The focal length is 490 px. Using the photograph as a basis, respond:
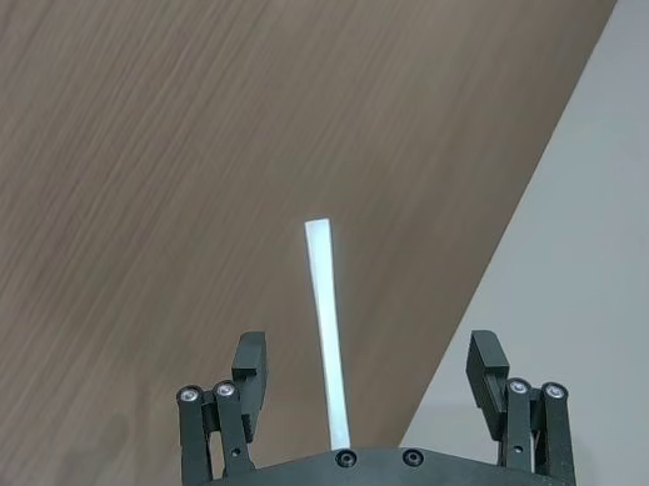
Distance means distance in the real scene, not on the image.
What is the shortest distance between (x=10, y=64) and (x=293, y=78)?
0.164m

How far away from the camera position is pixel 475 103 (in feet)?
1.727

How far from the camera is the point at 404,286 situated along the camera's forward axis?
56.2cm

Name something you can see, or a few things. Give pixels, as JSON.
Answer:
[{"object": "straw", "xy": [325, 331]}]

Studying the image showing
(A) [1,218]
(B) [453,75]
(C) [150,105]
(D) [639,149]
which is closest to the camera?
(A) [1,218]

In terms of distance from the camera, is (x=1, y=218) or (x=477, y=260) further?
(x=477, y=260)

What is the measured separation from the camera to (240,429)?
14.6 cm

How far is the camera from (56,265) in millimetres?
254

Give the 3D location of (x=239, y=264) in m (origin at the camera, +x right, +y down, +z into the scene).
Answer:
(-0.060, 0.015, 0.352)

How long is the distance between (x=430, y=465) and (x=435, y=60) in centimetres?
39.5

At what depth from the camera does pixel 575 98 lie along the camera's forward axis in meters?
0.640

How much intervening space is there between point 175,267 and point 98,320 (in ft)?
0.175

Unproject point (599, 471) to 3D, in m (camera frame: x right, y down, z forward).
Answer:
(0.323, 0.269, 0.554)

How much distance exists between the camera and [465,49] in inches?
18.58

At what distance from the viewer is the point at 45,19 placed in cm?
21.2

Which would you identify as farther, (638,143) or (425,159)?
(638,143)

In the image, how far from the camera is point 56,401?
0.929 feet

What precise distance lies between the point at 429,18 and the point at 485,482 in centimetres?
38.9
